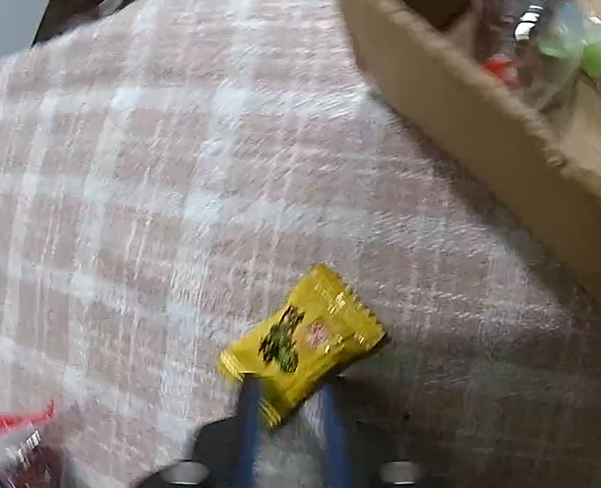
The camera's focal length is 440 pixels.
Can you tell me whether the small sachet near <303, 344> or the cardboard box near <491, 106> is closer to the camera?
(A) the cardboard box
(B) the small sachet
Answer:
A
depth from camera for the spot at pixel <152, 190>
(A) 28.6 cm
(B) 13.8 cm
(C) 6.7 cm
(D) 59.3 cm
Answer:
B
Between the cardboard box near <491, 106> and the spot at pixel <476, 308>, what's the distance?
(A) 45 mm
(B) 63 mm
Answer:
B
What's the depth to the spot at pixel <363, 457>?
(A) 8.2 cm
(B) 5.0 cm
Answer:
A
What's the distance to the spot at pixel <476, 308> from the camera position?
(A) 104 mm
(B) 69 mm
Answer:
A
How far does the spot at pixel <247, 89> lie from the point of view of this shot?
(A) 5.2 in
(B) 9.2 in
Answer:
A
